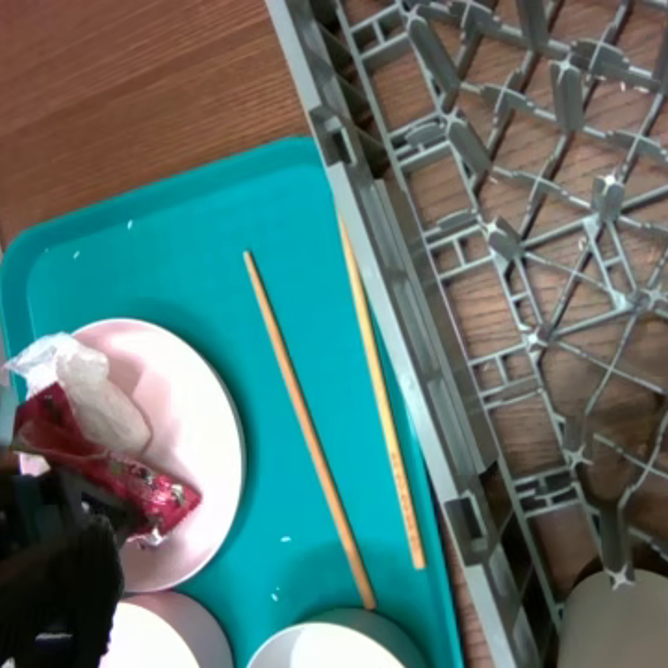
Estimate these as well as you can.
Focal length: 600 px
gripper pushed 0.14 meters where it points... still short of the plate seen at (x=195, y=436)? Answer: yes
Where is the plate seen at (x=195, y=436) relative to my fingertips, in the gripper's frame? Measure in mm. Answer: 142 millimeters to the left, 163 millimeters down, 269 millimeters forward
